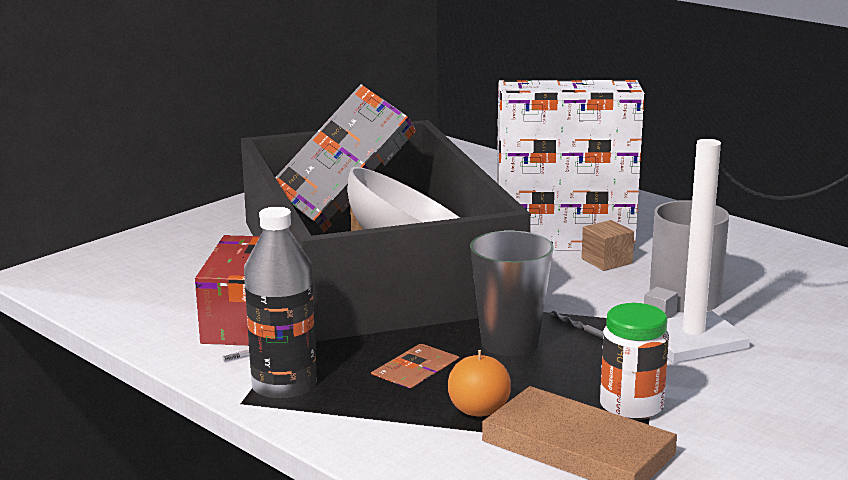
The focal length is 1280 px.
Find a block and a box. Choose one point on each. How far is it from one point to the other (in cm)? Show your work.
Block: pixel (607, 245), depth ≈ 157.1 cm
Box: pixel (571, 153), depth ≈ 159.5 cm
Difference across the image ≈ 12.1 cm
Depth difference = 159.5 − 157.1 = 2.4 cm
Distance = √(difference across the image² + depth difference²) = √(12.1² + 2.4²) = 12.3 cm
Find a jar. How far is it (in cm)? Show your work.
Location: (634, 361)
Edge pixels: (631, 418), (637, 303)
Size in pixels = √((637 − 631)² + (418 − 303)²) = 115 px
Physical size ≈ 11.1 cm
Depth = focal length × physical size / size in pixels = 1280 × 11.1 / 115 = 123.5 cm
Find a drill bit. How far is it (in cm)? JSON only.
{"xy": [578, 324], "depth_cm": 143.3}
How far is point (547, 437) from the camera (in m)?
1.175
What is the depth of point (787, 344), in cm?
139.6
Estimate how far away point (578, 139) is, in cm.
158.8
